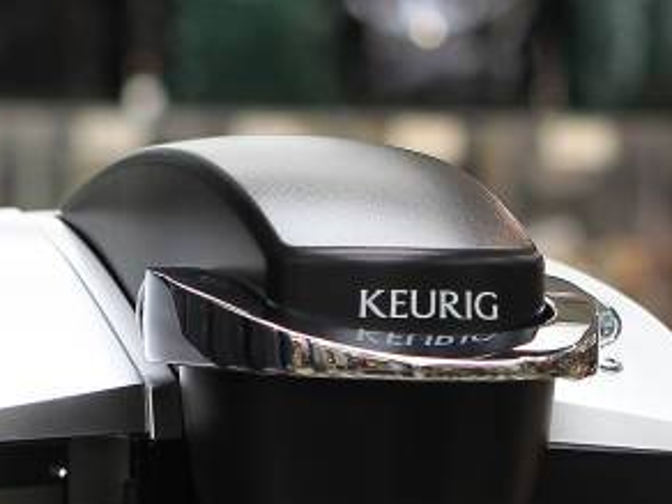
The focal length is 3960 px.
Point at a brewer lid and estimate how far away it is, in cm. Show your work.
Location: (321, 242)
Endpoints: (67, 205), (551, 288)
Size in pixels = sqrt((551 - 67)^2 + (288 - 205)^2) = 491 px
True size ≈ 12.8 cm
Distance = focal length * true size / size in pixels = 3960 * 12.8 / 491 = 103.2 cm
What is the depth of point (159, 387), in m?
1.069
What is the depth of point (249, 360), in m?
1.022
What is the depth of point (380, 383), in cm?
102.3
